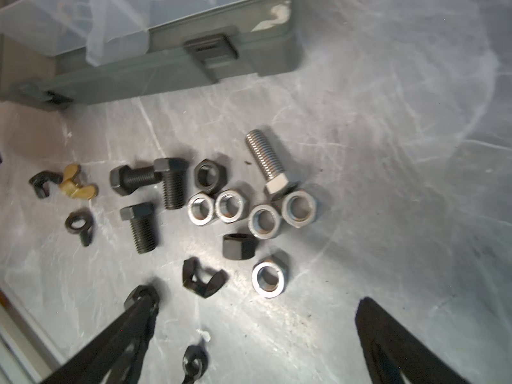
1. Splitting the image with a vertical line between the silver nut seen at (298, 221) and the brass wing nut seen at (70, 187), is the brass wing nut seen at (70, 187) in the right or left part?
left
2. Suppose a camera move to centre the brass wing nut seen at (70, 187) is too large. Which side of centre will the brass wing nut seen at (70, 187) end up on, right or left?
right
